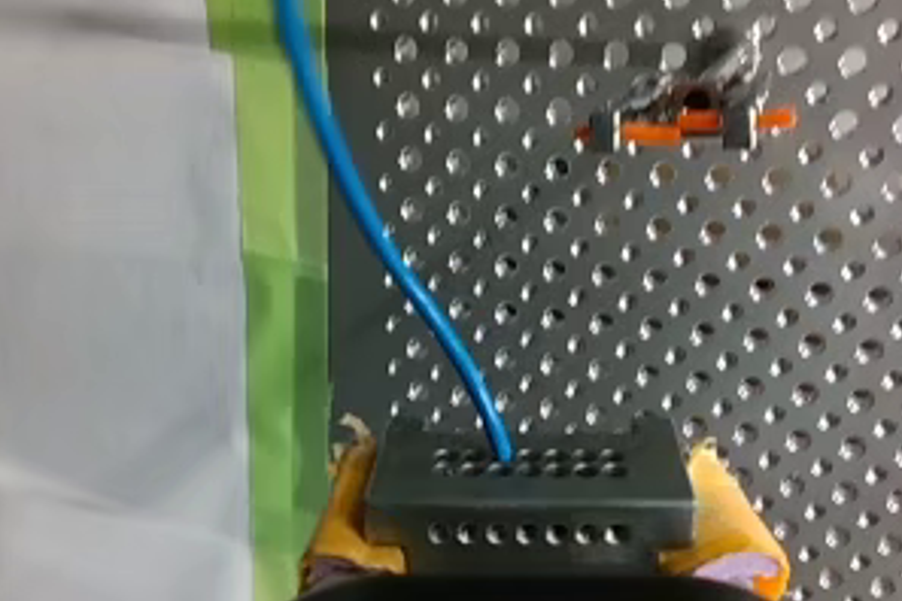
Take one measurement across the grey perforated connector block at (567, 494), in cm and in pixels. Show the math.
Physical span ≈ 4.0 cm
Edge pixels: (369, 494), (690, 494)
Span in pixels = 690 - 369 = 321 px
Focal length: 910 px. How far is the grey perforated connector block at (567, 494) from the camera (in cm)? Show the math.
Distance = focal length × physical span / span in pixels = 910 × 4.0 / 321 = 11.3 cm
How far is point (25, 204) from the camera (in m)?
0.435
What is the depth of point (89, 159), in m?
0.411
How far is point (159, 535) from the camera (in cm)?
48.3
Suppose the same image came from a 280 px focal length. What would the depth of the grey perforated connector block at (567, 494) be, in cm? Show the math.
Distance = focal length × physical span / span in pixels = 280 × 4.0 / 321 = 3.5 cm
